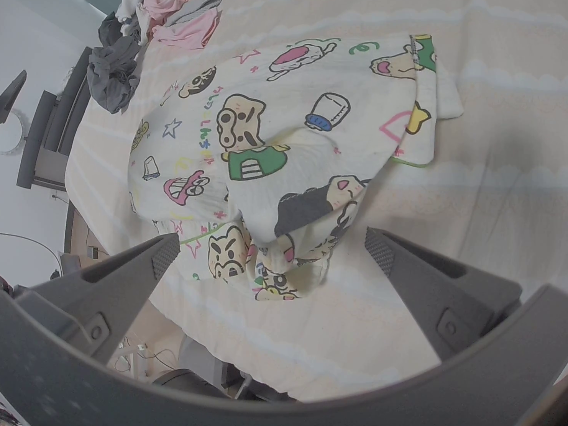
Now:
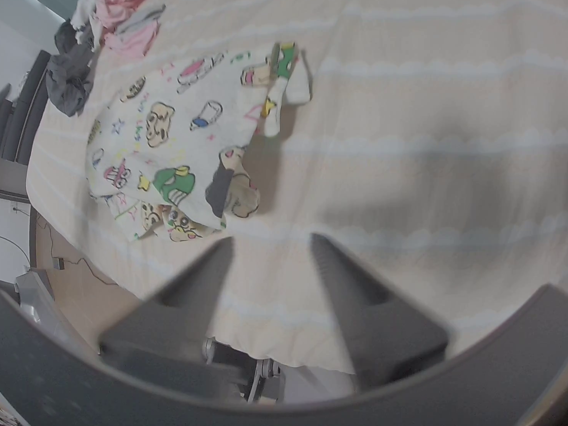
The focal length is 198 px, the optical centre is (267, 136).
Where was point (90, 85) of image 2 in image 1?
[136, 80]
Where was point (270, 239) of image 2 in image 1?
[399, 301]
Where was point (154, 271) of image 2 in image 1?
[215, 317]
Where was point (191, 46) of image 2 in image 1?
[268, 34]
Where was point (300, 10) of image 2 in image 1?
out of view
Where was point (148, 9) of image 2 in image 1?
out of view
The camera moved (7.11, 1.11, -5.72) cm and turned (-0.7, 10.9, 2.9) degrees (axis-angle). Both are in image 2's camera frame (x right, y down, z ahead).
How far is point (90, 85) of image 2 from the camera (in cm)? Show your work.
Same point in image 1: (136, 80)
Lens distortion: too large to triangulate
Depth: about 40.9 cm
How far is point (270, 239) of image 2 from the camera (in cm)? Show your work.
Same point in image 1: (399, 301)
Lens distortion: too large to triangulate
Depth: about 16.5 cm
